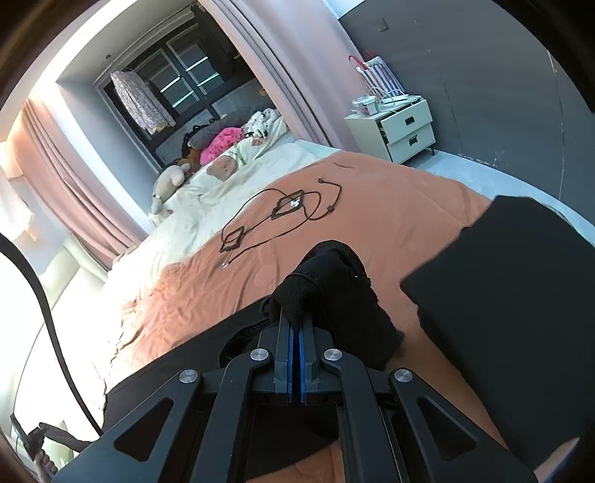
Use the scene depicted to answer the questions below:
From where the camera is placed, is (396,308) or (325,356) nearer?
(325,356)

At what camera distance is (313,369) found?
2.78 inches

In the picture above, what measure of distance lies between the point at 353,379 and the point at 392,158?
130.8 centimetres

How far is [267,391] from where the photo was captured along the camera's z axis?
6.2cm

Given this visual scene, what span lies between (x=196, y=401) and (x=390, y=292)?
0.761ft

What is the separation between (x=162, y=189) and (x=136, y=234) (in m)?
0.391

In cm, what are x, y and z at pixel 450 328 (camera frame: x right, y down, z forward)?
(10.8, 5.9, 13.0)

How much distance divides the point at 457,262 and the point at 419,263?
0.287 ft

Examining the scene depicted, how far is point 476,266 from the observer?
0.146 metres

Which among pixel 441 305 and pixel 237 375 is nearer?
pixel 237 375

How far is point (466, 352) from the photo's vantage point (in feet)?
0.372

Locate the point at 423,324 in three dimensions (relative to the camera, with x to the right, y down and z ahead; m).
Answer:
(0.122, 0.076, 0.190)

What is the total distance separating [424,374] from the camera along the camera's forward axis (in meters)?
0.163

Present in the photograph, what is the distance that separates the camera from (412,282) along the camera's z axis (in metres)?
0.171

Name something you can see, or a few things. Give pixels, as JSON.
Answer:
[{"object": "blanket", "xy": [390, 207]}, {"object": "pants", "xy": [327, 286]}, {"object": "white nightstand", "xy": [394, 130]}]

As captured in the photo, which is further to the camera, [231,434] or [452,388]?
[452,388]

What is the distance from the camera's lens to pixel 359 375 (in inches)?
2.55

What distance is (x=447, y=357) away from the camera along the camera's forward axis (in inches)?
6.17
